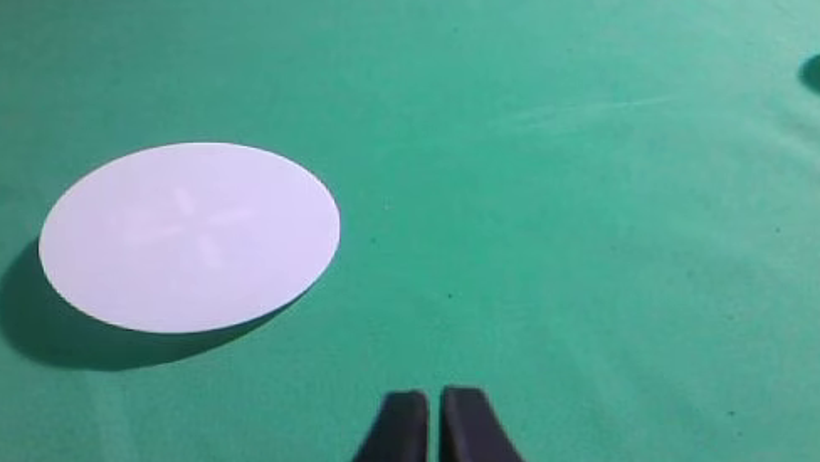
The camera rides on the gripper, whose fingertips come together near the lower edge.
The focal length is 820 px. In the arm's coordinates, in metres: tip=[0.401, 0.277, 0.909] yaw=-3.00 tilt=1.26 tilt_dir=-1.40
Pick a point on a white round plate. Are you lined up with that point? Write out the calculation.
White round plate: at (183, 237)
Where the gripper would land if it went straight down: below the image
Gap right in the image ≈ -0.109 m
Gap up in the image ≈ 0.188 m
Image right, in the arm's axes = (cos(yaw), sin(yaw)) = (cos(-3.00), sin(-3.00)) = (-0.990, -0.141)
Image up, in the arm's axes = (-sin(yaw), cos(yaw)) = (0.141, -0.990)
Move = gap right · image right + gap up · image up = -0.109 · (-0.990, -0.141) + 0.188 · (0.141, -0.990) = (0.134, -0.171) m
Target = tip + move = (0.401, 0.277) + (0.134, -0.171) = (0.535, 0.106) m
Distance to move = √(0.134² + (-0.171)²) = 0.217 m
Lined up (within 0.02 m)? 0.217 ≥ 0.02, so no
